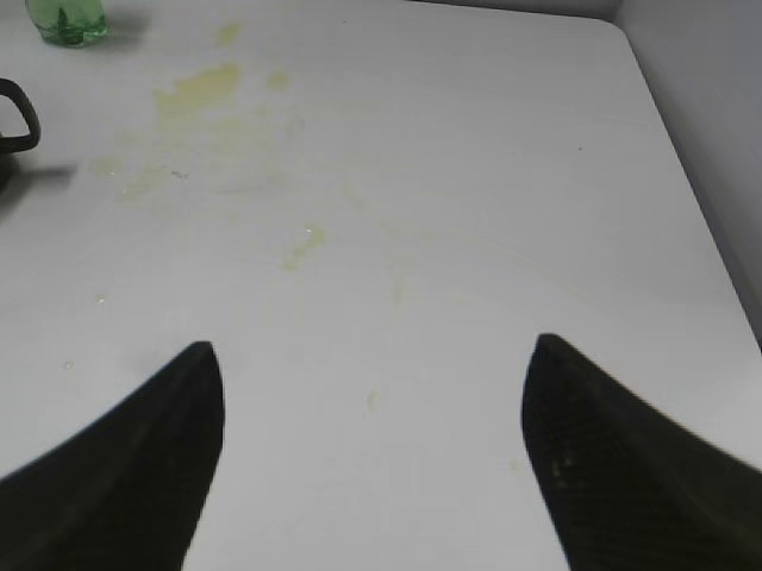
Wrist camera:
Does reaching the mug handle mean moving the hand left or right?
left
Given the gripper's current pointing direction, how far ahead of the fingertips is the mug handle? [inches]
11.9 inches
